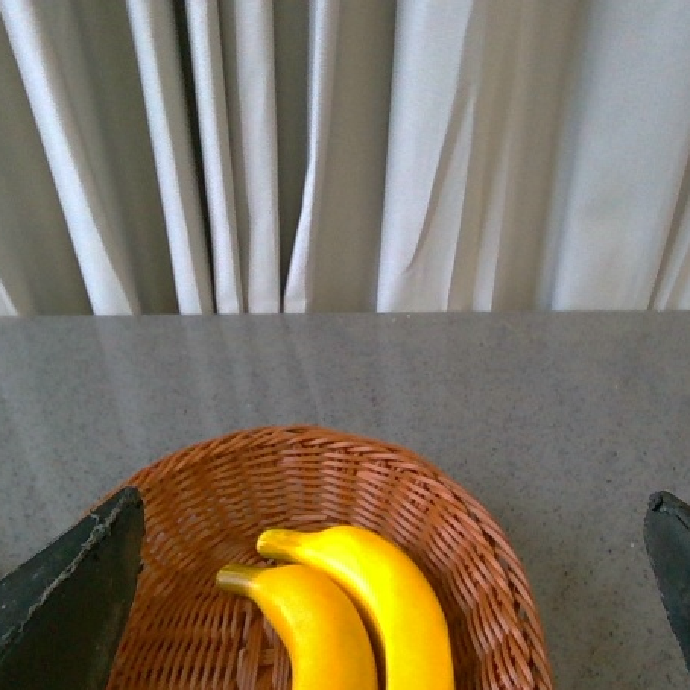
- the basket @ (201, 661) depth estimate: 316 mm
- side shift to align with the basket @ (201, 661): Left by 84 mm
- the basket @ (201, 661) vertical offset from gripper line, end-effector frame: Down by 221 mm
